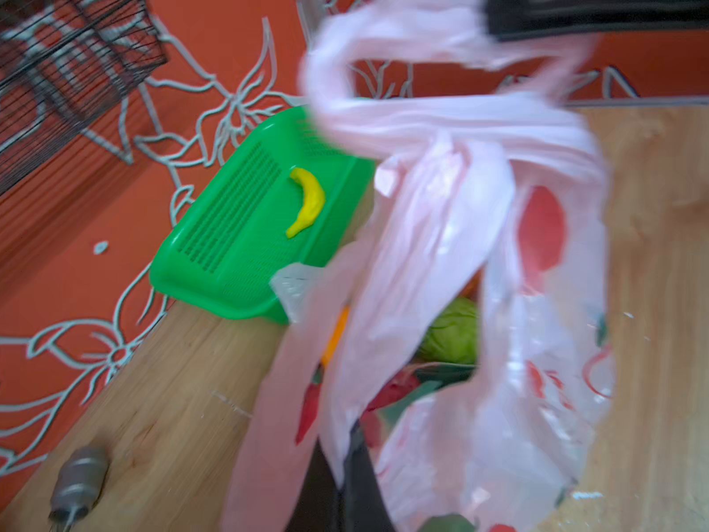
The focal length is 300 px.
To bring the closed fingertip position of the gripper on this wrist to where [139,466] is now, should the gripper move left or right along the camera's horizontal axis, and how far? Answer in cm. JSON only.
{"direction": "left", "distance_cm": 26.0}

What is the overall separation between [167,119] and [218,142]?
8.8cm

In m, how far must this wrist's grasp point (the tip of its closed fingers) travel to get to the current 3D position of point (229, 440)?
0.31

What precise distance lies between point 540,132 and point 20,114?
52.9 centimetres

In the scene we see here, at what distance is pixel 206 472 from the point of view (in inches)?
12.98

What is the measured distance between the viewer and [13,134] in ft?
1.08

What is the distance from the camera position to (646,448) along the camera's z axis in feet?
0.76

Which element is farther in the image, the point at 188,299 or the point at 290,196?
the point at 290,196

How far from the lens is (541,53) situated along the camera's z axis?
11.9cm

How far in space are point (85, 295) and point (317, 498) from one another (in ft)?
1.78

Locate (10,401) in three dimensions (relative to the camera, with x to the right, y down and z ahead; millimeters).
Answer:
(-479, 176, 394)

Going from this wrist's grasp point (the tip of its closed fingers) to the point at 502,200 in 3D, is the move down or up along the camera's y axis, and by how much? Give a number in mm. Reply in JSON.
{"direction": "up", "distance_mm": 66}

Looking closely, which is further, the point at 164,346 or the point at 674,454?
the point at 164,346

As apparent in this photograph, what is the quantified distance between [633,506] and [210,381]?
0.42m

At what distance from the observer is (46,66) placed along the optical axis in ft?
1.10

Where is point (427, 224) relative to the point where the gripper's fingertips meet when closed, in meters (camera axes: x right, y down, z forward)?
(0.027, -0.059, -0.009)

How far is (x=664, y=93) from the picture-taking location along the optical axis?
1.473ft

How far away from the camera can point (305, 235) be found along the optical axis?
1.558ft

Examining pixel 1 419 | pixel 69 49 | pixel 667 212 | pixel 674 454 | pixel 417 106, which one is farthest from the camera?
pixel 1 419

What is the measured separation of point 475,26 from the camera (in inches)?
4.24

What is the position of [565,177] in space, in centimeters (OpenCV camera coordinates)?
(7.5, -2.9, 11.0)

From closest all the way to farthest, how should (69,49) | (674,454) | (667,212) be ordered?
(674,454)
(667,212)
(69,49)

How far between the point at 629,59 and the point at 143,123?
2.367 feet

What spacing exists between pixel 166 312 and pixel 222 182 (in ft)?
0.81

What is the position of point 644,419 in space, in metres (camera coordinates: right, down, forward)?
(0.218, 0.108, 0.240)

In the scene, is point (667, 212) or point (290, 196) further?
point (290, 196)

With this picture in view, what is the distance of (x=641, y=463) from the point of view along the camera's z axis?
9.02 inches
